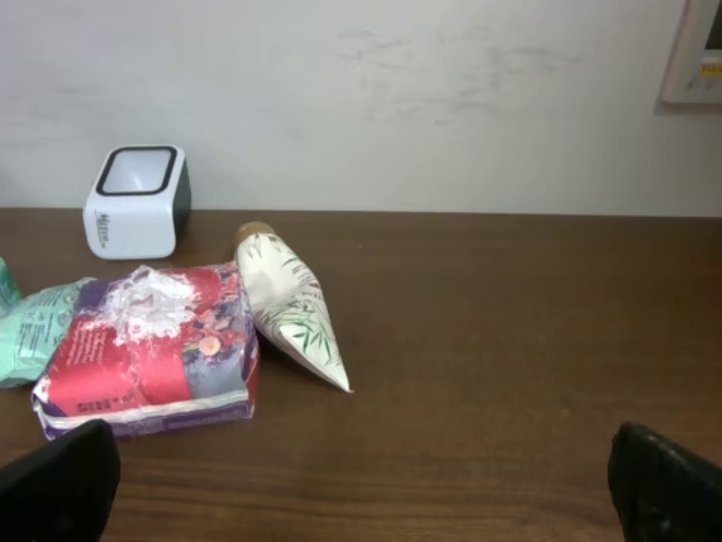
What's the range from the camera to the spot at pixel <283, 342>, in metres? Roughly 0.335m
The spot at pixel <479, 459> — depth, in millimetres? Roughly 296mm
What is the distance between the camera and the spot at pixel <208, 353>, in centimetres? Roughly 29.6cm
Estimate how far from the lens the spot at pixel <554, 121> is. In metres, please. Roughly 0.574m
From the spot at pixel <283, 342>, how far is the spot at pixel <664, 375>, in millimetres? Roughly 283mm
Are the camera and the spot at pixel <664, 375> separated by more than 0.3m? Yes
